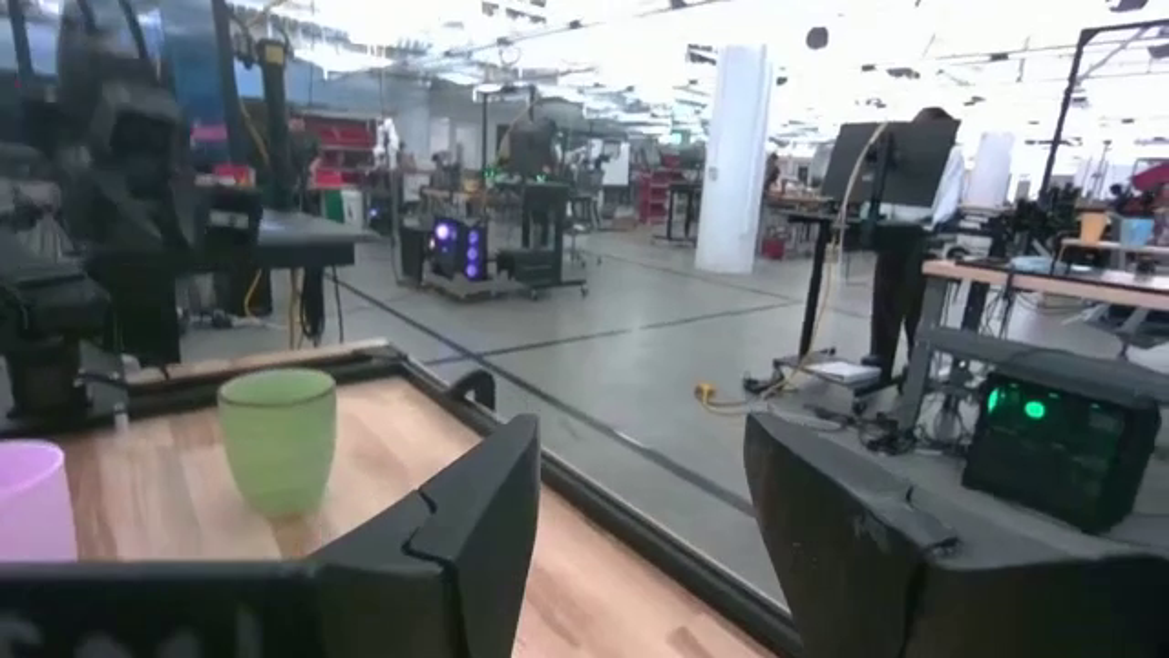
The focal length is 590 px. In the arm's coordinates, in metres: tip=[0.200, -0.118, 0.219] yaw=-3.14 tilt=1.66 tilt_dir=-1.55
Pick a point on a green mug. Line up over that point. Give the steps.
Green mug: at (278, 404)
Going straight down, the gripper lands: below the picture
Offset right in the picture ≈ -0.232 m
Offset up in the picture ≈ 0.320 m
Picture right, in the arm's axes = (cos(yaw), sin(yaw)) = (cos(-3.14), sin(-3.14)) = (-1.000, -0.002)
Picture up, in the arm's axes = (-sin(yaw), cos(yaw)) = (0.002, -1.000)
Move = offset right × picture right + offset up × picture up = -0.232 × (-1.000, -0.002) + 0.320 × (0.002, -1.000) = (0.233, -0.320) m
New position = tip + move = (0.200, -0.118) + (0.233, -0.320) = (0.433, -0.438) m
Distance to move = √(0.233² + (-0.320)²) = 0.396 m
Lined up to begin with (within 0.02 m)? 0.396 ≥ 0.02, so no
